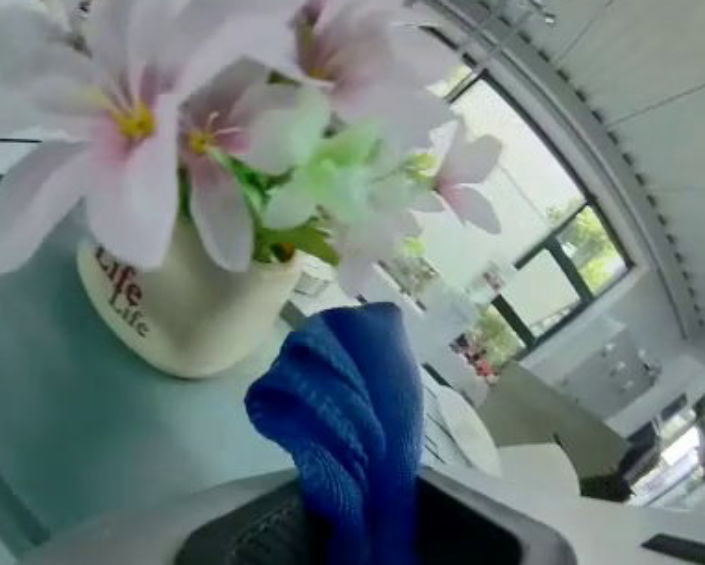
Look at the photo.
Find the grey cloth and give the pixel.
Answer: I can't tell, because I don't see any grey cloth.
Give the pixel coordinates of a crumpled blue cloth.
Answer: [358, 452]
